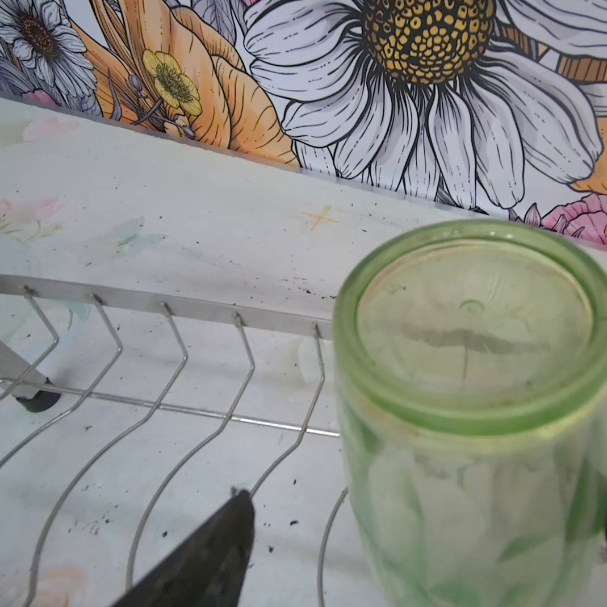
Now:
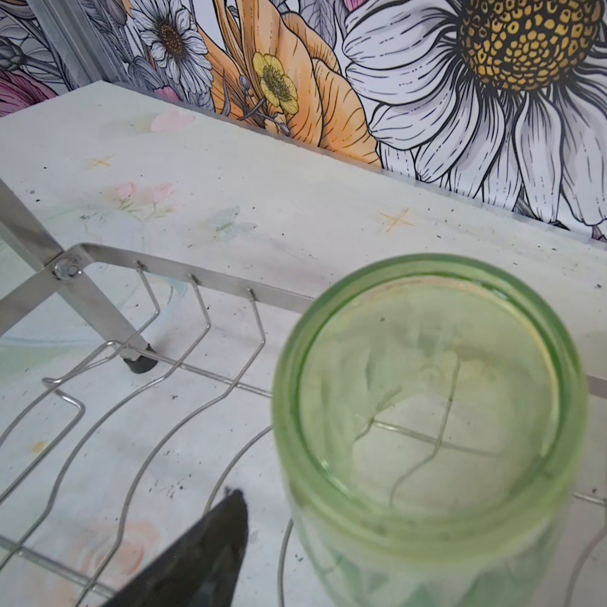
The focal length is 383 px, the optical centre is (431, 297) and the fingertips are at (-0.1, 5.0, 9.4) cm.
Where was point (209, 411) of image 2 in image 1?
[131, 437]
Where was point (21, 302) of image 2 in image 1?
out of view
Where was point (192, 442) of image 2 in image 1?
[115, 471]
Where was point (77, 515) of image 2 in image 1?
out of view
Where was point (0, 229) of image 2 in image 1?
out of view
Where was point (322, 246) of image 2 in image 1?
[243, 250]
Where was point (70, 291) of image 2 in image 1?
out of view
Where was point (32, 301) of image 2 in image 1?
out of view
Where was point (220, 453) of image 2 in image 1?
[149, 477]
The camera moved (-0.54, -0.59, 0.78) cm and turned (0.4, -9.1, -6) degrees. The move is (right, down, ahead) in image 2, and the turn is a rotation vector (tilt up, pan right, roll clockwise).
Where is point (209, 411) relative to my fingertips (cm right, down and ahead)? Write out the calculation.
Same point in image 1: (131, 437)
Lens distortion: small, but non-square pixels can throw off triangulation
Depth ≈ 22.5 cm
Right of the camera ≈ -13.0 cm
Down from the camera ≈ 6.3 cm
Offset = (right, down, depth) - fingertips = (-13.0, 6.3, 22.5) - (-0.1, 5.0, 9.4) = (-12.9, 1.3, 13.1) cm
If I closed now, would that point be between the fingertips? no
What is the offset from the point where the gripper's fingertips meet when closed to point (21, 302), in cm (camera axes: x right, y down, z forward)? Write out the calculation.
Same point in image 1: out of view, so can't triangulate
Depth ≈ 17.3 cm
Right of the camera = (x - centre x) × depth / focal length = (21 - 431) × 17.3 / 383 = -18.5 cm
Down from the camera = (y - centre y) × depth / focal length = (302 - 297) × 17.3 / 383 = 0.2 cm
Offset = (right, down, depth) - fingertips = (-18.5, 0.2, 17.3) - (-0.1, 5.0, 9.4) = (-18.4, -4.8, 7.9) cm
If I closed now, would that point be between the fingertips? no
